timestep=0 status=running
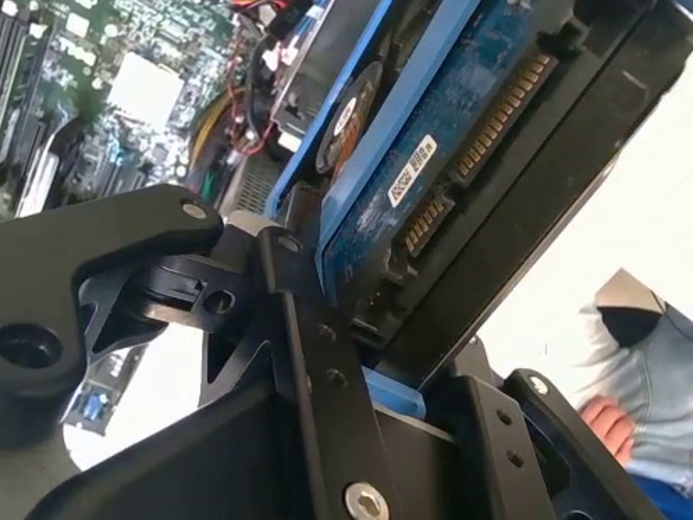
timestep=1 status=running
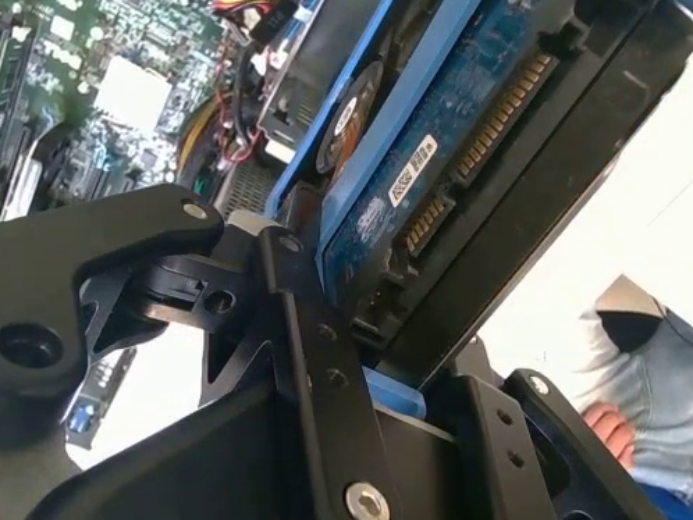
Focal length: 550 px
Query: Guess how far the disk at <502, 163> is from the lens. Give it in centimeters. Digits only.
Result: 9.7
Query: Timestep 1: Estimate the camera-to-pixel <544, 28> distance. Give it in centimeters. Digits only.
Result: 9.1
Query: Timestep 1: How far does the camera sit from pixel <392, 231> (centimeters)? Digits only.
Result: 11.1
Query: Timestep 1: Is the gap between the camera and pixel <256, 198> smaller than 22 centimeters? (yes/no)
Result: No.
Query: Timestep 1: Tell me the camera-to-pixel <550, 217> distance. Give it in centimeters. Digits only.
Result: 9.6
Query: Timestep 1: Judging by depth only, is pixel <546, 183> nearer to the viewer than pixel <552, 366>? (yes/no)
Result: Yes.
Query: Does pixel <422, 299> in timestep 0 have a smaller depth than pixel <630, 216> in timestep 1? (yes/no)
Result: Yes.
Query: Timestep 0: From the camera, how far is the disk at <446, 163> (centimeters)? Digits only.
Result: 10.0
